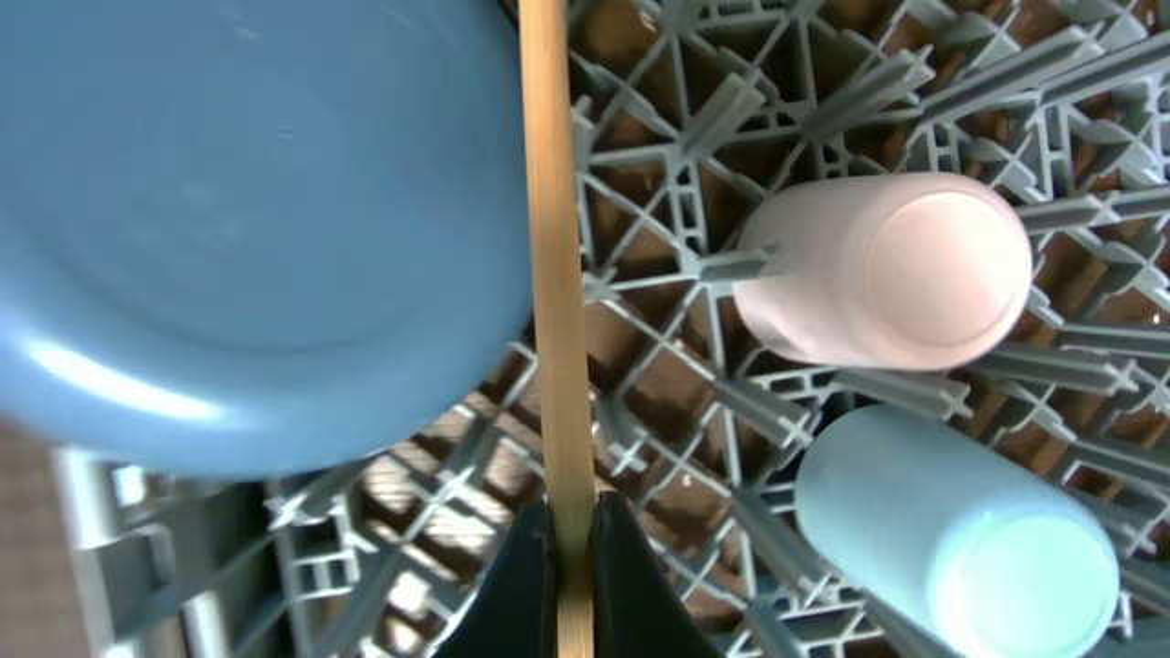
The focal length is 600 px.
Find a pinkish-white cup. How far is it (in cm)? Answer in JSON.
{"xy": [891, 286], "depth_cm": 16.5}
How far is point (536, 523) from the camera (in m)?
0.087
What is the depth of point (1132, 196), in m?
0.224
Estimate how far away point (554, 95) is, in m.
0.090
